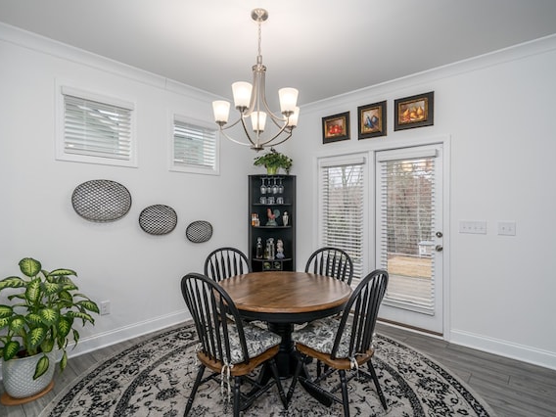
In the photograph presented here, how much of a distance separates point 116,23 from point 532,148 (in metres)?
3.56

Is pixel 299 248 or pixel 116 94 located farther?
pixel 299 248

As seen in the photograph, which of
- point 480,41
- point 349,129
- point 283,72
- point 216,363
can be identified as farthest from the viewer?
point 349,129

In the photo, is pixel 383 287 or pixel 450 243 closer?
pixel 383 287

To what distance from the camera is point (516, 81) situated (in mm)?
2808

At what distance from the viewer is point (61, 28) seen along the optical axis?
241 cm

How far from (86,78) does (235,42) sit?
56.9 inches

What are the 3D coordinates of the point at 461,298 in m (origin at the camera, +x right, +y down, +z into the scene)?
(1.81, 0.89, 3.12)

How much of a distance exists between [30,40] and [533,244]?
456cm

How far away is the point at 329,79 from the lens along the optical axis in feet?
11.1

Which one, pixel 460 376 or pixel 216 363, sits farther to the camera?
pixel 460 376

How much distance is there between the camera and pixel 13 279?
2.18 metres

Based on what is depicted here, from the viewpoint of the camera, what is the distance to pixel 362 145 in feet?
12.4

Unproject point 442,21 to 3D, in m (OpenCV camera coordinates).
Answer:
(1.22, -1.39, 2.34)

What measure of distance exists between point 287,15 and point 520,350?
3.38 metres

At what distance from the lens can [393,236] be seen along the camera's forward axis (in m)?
3.59

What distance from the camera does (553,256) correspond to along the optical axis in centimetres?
265

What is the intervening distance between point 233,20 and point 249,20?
0.38ft

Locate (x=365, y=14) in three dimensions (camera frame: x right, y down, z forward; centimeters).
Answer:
(62, -139, 224)

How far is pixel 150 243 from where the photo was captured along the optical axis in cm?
330

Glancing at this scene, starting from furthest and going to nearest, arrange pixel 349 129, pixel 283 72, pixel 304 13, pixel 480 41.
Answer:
1. pixel 349 129
2. pixel 283 72
3. pixel 480 41
4. pixel 304 13

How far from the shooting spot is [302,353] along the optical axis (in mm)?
2122

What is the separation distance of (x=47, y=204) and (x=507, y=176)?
13.3ft
